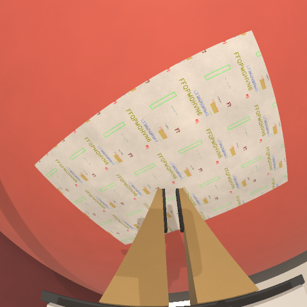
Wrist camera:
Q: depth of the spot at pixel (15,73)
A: Depth: 14.0 cm.
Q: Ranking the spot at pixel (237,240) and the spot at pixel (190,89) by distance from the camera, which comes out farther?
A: It's the spot at pixel (237,240).
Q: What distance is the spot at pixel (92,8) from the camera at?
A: It's about 11.2 cm away.
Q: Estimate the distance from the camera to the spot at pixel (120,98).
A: I'd estimate 15.7 cm.
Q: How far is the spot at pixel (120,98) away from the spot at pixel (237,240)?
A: Around 32.4 cm.
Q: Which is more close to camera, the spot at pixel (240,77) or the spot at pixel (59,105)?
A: The spot at pixel (240,77) is nearer.
